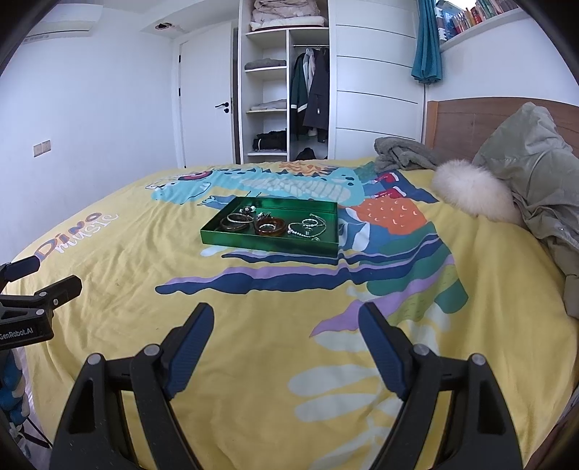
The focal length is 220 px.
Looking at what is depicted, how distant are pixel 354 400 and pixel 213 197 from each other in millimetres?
715

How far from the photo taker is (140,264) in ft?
1.364

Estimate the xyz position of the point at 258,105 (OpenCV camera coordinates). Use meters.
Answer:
(-0.258, -1.268, 1.741)

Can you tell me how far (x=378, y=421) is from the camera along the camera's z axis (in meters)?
0.160

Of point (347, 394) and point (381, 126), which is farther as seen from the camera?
point (381, 126)

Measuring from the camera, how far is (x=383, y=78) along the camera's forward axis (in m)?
1.177

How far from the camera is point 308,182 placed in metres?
0.841

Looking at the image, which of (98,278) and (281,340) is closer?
(281,340)

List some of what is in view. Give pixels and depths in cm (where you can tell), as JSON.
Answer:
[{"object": "open wardrobe", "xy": [286, 90]}, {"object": "brown amber bangle", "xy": [270, 226]}, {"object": "grey towel", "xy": [404, 154], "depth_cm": 75.8}, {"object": "green tray", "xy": [268, 246], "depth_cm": 45.6}, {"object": "olive jacket", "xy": [539, 174]}]

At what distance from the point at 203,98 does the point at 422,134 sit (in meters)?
2.144

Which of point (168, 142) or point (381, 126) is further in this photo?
point (168, 142)

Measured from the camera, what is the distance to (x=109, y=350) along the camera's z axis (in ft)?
0.746

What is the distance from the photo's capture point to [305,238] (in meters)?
0.498

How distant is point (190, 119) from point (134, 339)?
8.513ft

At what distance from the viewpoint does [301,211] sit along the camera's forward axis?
61.9 cm

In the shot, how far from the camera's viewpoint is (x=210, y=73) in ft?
5.656

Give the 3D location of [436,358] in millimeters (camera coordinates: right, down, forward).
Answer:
(57, 43, 61)

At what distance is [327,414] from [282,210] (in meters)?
0.530
